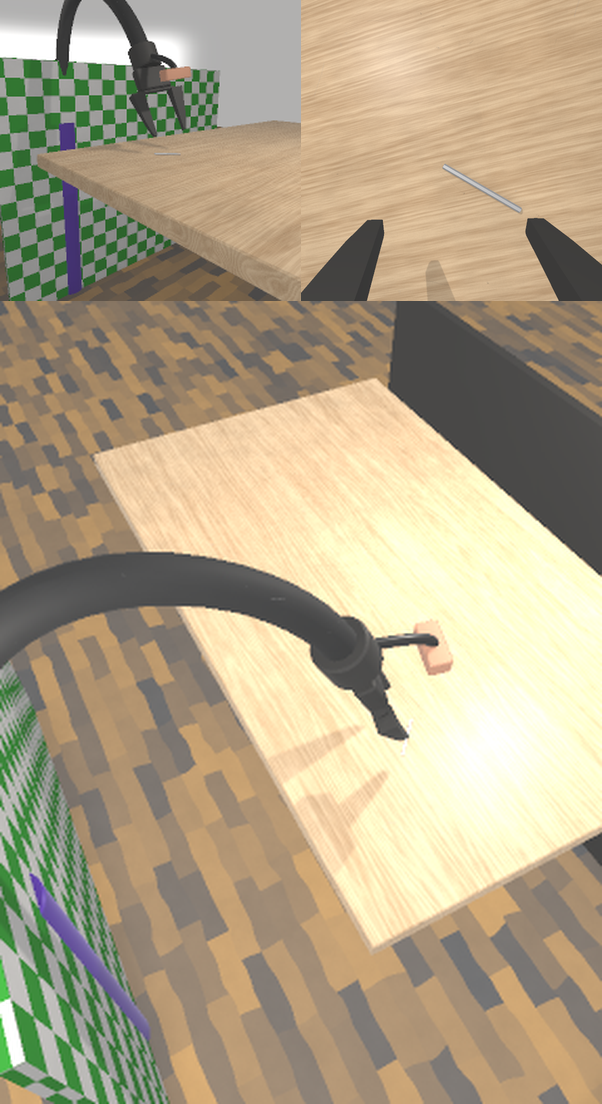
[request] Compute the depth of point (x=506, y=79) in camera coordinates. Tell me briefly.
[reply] Depth: 16.5 cm.
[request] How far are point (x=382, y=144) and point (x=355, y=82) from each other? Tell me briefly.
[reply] About 5.4 cm, straight-line.
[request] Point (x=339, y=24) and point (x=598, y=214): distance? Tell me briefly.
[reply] That's roughly 23.6 cm.
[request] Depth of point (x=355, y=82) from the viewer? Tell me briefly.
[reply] The depth is 17.3 cm.
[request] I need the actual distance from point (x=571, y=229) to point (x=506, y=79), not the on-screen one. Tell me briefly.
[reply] I'd say 11.0 cm.
